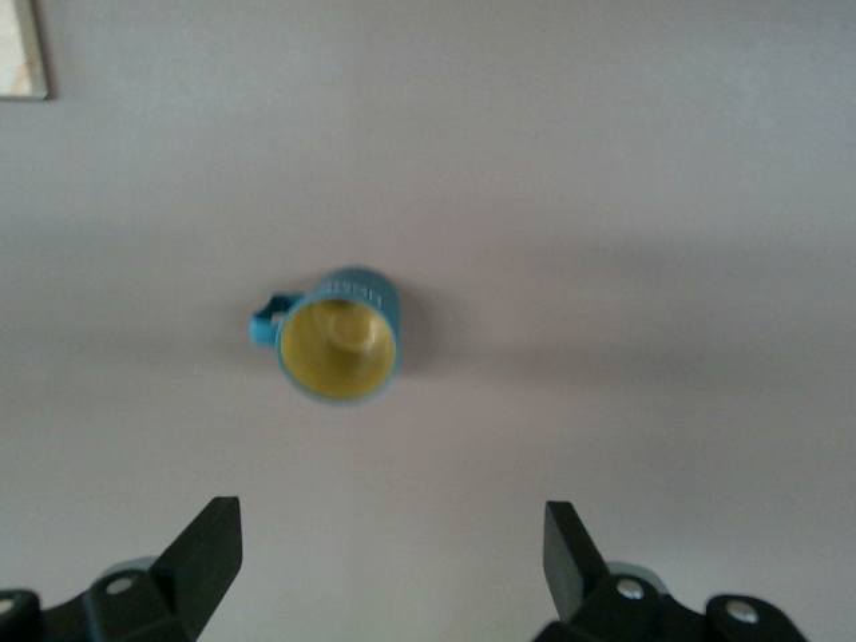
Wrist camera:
After mirroring the image left-to-right, on which side of the gripper, left or right, would the cup sit?

Right.

Gripper's trailing side when heading for the cup, camera view: left or right?

Right.

